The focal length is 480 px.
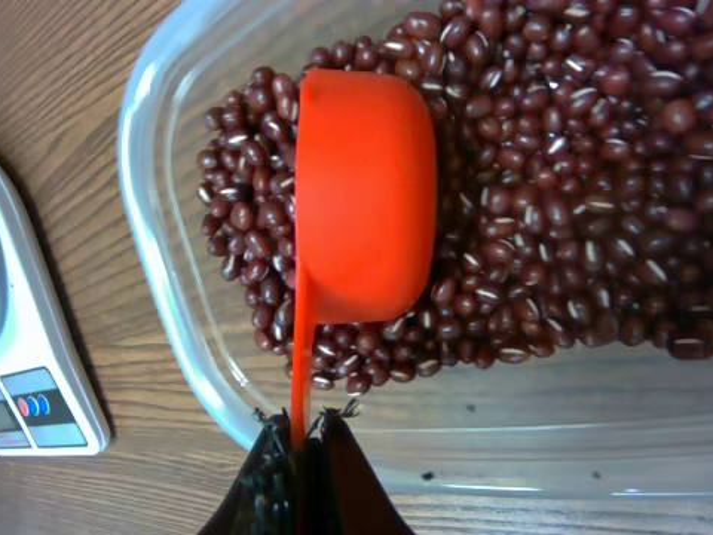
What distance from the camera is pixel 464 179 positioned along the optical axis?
5.01 inches

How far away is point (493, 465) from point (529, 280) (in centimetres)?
8.5

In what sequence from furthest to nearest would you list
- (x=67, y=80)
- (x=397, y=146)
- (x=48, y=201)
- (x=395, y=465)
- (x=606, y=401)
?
(x=48, y=201) → (x=67, y=80) → (x=395, y=465) → (x=606, y=401) → (x=397, y=146)

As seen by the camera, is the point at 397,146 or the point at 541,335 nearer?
the point at 397,146

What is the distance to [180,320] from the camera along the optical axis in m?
0.126

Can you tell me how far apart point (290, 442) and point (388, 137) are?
2.39 inches

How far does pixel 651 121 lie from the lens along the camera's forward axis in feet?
0.355

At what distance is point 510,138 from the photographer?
122 mm

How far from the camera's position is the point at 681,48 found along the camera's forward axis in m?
0.102

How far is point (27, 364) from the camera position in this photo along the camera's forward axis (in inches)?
10.85

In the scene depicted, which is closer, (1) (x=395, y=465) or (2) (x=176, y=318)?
(2) (x=176, y=318)

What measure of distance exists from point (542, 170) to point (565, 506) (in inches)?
4.56

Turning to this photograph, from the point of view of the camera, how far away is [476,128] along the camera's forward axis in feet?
0.404

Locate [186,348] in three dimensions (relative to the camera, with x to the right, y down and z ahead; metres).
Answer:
(-0.046, 0.022, 0.126)

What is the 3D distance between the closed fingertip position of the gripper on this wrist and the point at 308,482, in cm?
2.3

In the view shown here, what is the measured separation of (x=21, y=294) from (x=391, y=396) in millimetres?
220

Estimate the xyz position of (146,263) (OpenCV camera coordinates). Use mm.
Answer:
(-56, -1, 124)

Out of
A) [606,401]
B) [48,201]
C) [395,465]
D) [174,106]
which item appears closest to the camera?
[174,106]

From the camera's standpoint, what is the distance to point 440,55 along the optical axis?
119mm

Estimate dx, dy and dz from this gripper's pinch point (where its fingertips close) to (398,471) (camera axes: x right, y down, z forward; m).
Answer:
(0.024, 0.047, 0.099)

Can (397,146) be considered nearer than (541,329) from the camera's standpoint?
Yes

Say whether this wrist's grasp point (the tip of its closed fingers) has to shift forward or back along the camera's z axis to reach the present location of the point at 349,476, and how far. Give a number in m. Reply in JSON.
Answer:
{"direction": "back", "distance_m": 0.027}

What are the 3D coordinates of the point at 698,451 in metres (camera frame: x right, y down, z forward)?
(0.097, 0.052, 0.144)

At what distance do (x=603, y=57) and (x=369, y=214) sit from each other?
0.065 m

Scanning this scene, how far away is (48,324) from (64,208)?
0.067 m

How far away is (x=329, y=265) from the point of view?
3.84 inches

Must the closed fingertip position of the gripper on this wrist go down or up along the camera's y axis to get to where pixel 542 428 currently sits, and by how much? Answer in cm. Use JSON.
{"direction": "down", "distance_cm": 1.9}
